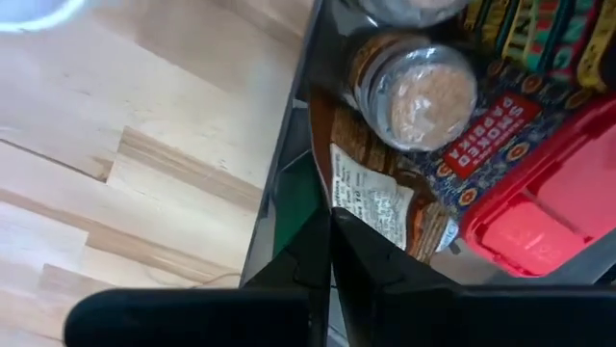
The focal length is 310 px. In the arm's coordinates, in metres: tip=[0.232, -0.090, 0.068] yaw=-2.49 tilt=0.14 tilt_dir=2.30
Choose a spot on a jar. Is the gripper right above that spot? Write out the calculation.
Jar: at (414, 92)
Where the gripper would land: (323, 137)
Error right in the picture: about 0.025 m
Error up in the picture: about 0.043 m
Picture right, in the arm's axes = (cos(yaw), sin(yaw)) = (cos(-2.49), sin(-2.49)) = (-0.795, -0.606)
Picture up, in the arm's axes = (-sin(yaw), cos(yaw)) = (0.606, -0.795)
Move = error right * picture right + error up * picture up = 0.025 * (-0.795, -0.606) + 0.043 * (0.606, -0.795) = (0.006, -0.049) m
Goal = tip + move = (0.232, -0.090) + (0.006, -0.049) = (0.238, -0.139) m
Distance to move = sqrt(0.006^2 + (-0.049)^2) = 0.049 m
Lined up (within 0.02 m)? 0.049 >= 0.02, so no
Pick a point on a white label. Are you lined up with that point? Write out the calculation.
White label: at (339, 197)
Where the gripper would land: (323, 137)
Error right in the picture: about 0.002 m
Error up in the picture: about 0.005 m (measured in the arm's xy plane; from this camera angle, the point appears below the landing spot)
Picture right, in the arm's axes = (cos(yaw), sin(yaw)) = (cos(-2.49), sin(-2.49)) = (-0.795, -0.606)
Picture up, in the arm's axes = (-sin(yaw), cos(yaw)) = (0.606, -0.795)
Move = error right * picture right + error up * picture up = 0.002 * (-0.795, -0.606) + 0.005 * (0.606, -0.795) = (0.001, -0.005) m
Goal = tip + move = (0.232, -0.090) + (0.001, -0.005) = (0.233, -0.095) m
Distance to move = sqrt(0.001^2 + (-0.005)^2) = 0.005 m
Lined up (within 0.02 m)? 0.005 < 0.02, so yes
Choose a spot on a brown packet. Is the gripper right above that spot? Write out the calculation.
Brown packet: at (377, 204)
Where the gripper would land: (323, 137)
Error right in the picture: about 0.018 m
Error up in the picture: about -0.003 m
Picture right, in the arm's axes = (cos(yaw), sin(yaw)) = (cos(-2.49), sin(-2.49)) = (-0.795, -0.606)
Picture up, in the arm's axes = (-sin(yaw), cos(yaw)) = (0.606, -0.795)
Move = error right * picture right + error up * picture up = 0.018 * (-0.795, -0.606) + (-0.003) * (0.606, -0.795) = (-0.016, -0.009) m
Goal = tip + move = (0.232, -0.090) + (-0.016, -0.009) = (0.216, -0.099) m
Distance to move = sqrt((-0.016)^2 + (-0.009)^2) = 0.018 m
Lined up (within 0.02 m)? 0.018 < 0.02, so yes
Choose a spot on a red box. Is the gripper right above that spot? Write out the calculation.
Red box: at (539, 208)
Where the gripper would land: (323, 137)
Error right in the picture: about 0.062 m
Error up in the picture: about 0.013 m (measured in the arm's xy plane; from this camera angle, the point appears below the landing spot)
Picture right, in the arm's axes = (cos(yaw), sin(yaw)) = (cos(-2.49), sin(-2.49)) = (-0.795, -0.606)
Picture up, in the arm's axes = (-sin(yaw), cos(yaw)) = (0.606, -0.795)
Move = error right * picture right + error up * picture up = 0.062 * (-0.795, -0.606) + 0.013 * (0.606, -0.795) = (-0.041, -0.048) m
Goal = tip + move = (0.232, -0.090) + (-0.041, -0.048) = (0.191, -0.138) m
Distance to move = sqrt((-0.041)^2 + (-0.048)^2) = 0.063 m
Lined up (within 0.02 m)? 0.063 >= 0.02, so no
